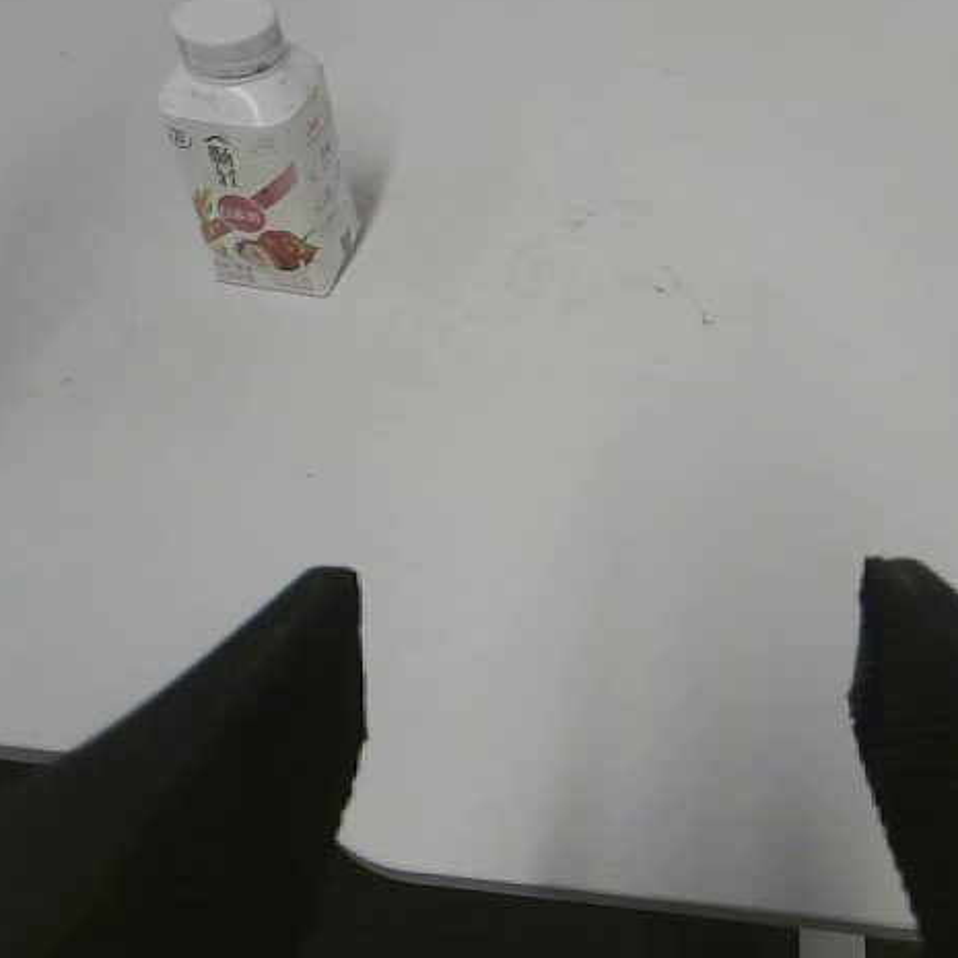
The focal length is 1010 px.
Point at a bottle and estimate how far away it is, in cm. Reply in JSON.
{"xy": [262, 163], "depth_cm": 40.9}
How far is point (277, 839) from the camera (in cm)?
9.4
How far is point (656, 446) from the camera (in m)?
0.422
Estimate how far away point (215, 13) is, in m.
0.395
